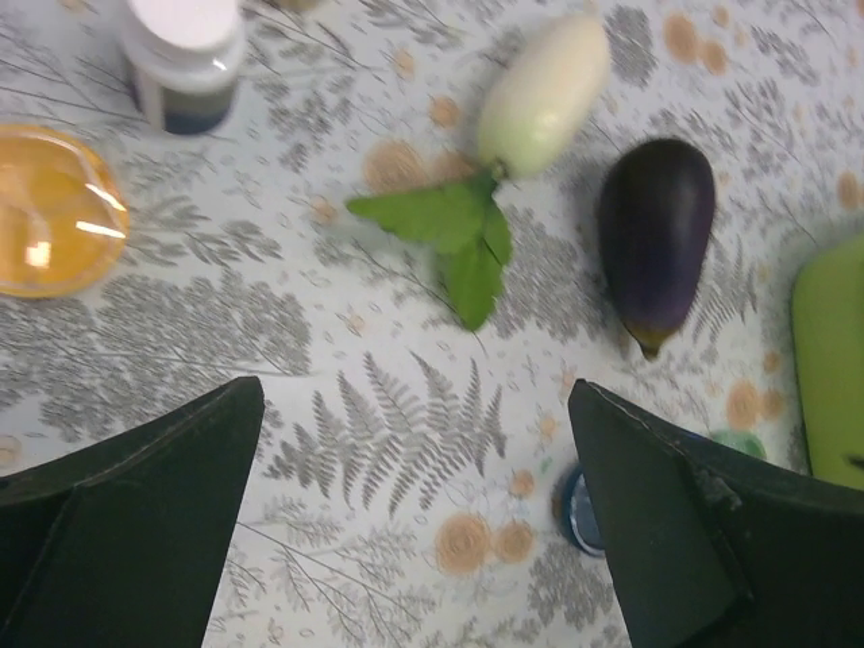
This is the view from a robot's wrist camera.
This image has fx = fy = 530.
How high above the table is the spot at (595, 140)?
approximately 0.0 centimeters

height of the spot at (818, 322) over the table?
approximately 3.1 centimeters

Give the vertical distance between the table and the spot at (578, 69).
approximately 5.3 centimeters

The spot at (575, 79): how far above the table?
approximately 5.3 centimeters

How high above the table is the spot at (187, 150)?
approximately 0.0 centimeters

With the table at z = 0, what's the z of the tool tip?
approximately 16.2 centimeters

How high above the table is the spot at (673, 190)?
approximately 6.7 centimeters

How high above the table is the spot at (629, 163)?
approximately 4.9 centimeters

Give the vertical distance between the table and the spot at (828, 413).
approximately 3.1 centimeters

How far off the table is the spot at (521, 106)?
approximately 4.6 centimeters

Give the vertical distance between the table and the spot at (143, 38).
approximately 8.0 centimeters

